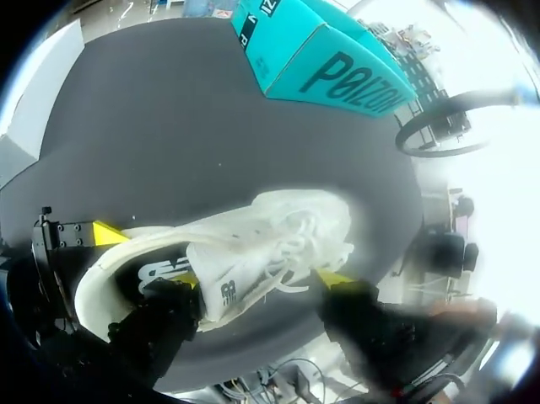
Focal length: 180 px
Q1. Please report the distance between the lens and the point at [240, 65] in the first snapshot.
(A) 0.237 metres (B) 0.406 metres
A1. A

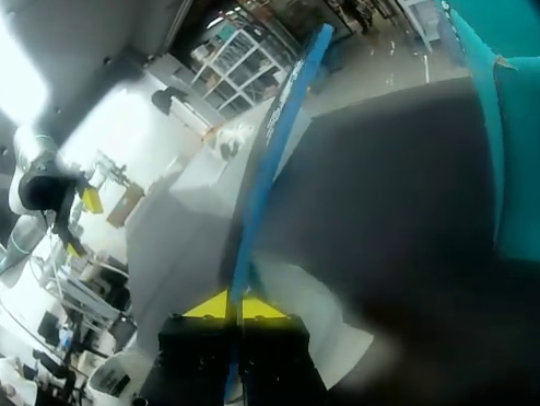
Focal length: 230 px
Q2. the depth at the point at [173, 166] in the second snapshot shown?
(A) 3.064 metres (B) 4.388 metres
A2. B

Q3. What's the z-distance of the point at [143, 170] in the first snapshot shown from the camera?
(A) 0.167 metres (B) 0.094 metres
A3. A

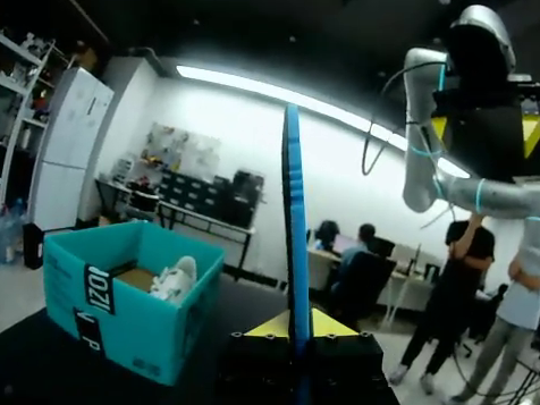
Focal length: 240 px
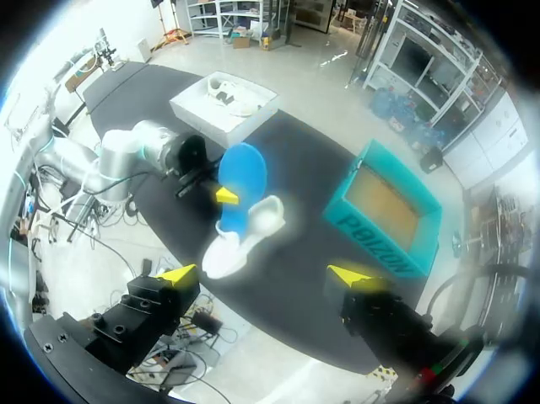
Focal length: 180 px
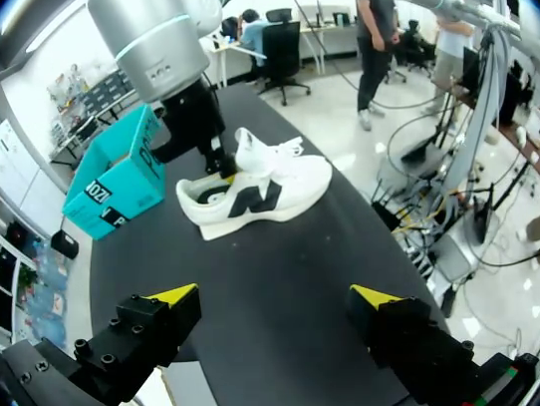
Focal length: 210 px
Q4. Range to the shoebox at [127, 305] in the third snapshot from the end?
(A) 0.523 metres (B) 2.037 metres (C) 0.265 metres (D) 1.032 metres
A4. C

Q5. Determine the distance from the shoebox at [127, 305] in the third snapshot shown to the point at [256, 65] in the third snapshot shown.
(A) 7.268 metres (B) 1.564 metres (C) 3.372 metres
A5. C

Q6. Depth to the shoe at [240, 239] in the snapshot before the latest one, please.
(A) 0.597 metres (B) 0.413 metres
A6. B

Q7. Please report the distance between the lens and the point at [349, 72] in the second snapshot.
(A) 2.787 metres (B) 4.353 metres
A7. A

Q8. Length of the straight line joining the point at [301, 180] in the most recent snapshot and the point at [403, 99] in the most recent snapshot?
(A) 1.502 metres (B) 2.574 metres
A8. B

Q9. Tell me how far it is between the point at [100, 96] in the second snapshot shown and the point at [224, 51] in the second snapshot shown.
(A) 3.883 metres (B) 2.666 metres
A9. B

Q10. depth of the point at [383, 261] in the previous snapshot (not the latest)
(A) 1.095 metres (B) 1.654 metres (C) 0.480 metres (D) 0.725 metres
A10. C

